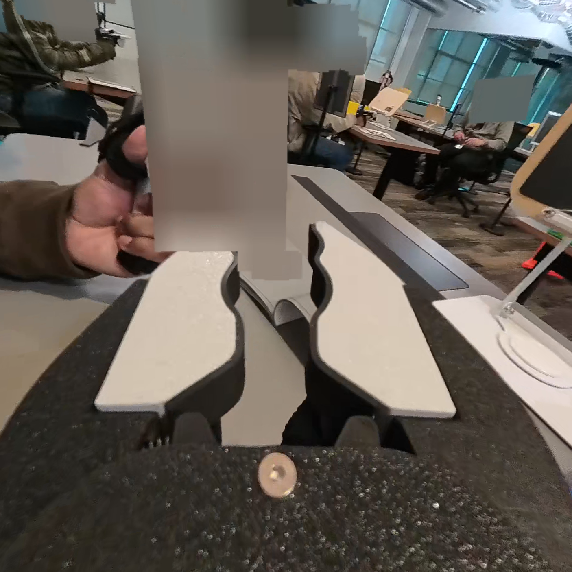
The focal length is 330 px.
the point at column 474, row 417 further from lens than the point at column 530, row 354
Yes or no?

No

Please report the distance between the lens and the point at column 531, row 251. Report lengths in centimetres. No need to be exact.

337

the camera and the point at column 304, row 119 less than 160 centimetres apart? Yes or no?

No

